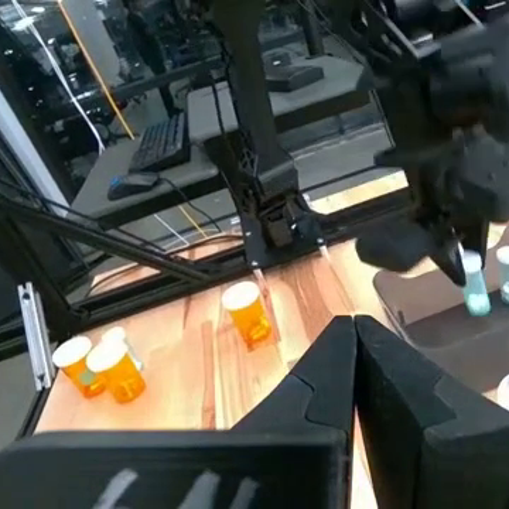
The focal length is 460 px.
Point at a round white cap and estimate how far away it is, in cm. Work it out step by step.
Pixel: (74, 348)
Opposite edges: (52, 361), (90, 342)
Size in pixels = sqrt((90 - 52)^2 + (361 - 342)^2) = 42 px
Actual size: about 4.8 cm
Distance = focal length * actual size / size in pixels = 460 * 4.8 / 42 = 52.6 cm
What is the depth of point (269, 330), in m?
0.576
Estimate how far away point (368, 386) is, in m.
0.085
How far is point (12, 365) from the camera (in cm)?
67.8
